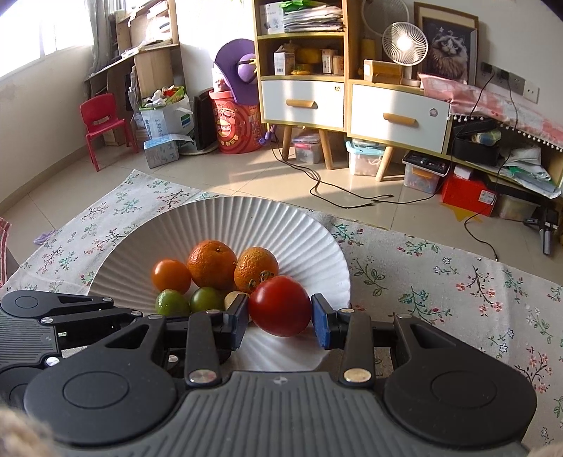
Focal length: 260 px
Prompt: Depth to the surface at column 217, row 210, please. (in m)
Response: 0.257 m

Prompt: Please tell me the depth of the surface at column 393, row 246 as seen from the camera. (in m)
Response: 0.245 m

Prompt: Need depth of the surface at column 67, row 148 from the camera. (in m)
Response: 1.631 m

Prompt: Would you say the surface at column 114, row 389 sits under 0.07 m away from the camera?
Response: yes

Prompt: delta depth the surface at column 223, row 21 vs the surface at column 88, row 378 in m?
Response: 1.019 m

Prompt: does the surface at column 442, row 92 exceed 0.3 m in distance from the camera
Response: yes

